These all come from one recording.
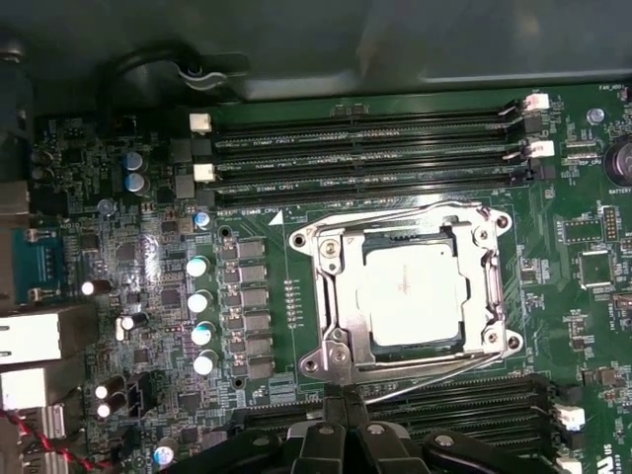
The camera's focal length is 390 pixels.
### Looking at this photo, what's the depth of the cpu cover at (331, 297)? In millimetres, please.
170 millimetres

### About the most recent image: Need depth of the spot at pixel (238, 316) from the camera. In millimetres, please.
171 millimetres

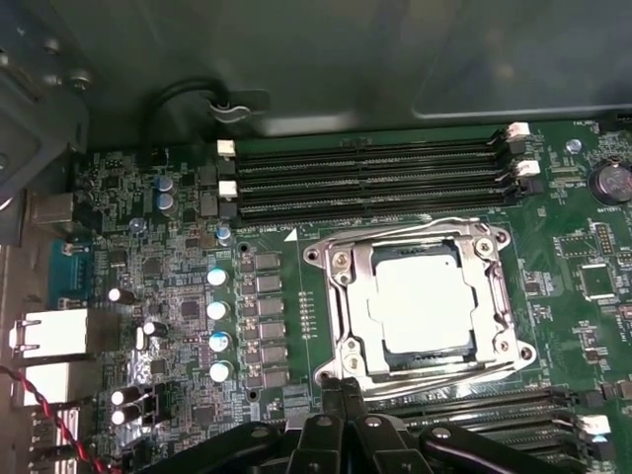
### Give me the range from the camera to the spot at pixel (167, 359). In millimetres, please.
172 millimetres

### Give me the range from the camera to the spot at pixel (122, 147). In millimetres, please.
196 millimetres

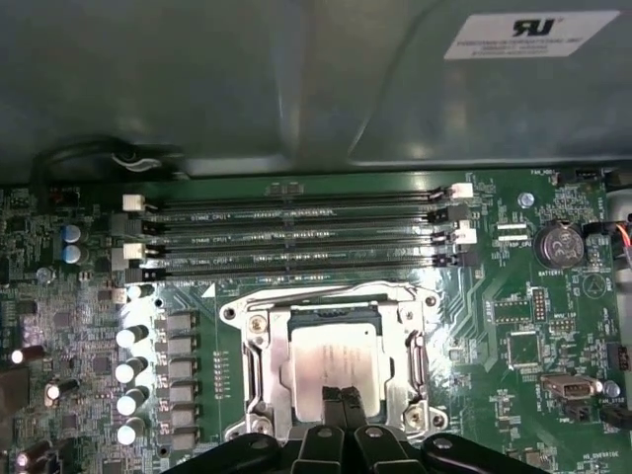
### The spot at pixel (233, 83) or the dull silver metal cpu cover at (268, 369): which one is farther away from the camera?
The dull silver metal cpu cover at (268, 369)

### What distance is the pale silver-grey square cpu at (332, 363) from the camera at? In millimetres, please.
173 millimetres

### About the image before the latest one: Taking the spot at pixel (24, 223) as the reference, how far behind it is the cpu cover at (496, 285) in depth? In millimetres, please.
27 millimetres

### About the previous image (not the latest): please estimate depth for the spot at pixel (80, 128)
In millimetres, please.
154 millimetres

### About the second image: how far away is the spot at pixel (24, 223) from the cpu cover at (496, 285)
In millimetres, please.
205 millimetres

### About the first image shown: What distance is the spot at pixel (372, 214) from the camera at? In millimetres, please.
175 millimetres

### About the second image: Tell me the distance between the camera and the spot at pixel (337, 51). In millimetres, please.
152 millimetres

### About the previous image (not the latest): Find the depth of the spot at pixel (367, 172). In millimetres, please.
195 millimetres

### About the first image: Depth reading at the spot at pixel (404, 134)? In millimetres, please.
177 millimetres

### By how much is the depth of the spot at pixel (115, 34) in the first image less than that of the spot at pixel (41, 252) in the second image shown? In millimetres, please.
44 millimetres

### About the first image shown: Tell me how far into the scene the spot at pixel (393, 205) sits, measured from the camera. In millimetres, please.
176 millimetres

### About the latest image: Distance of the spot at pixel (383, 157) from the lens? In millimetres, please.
174 millimetres

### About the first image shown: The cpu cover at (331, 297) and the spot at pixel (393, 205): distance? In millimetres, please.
50 millimetres

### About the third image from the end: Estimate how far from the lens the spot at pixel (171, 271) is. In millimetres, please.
170 millimetres

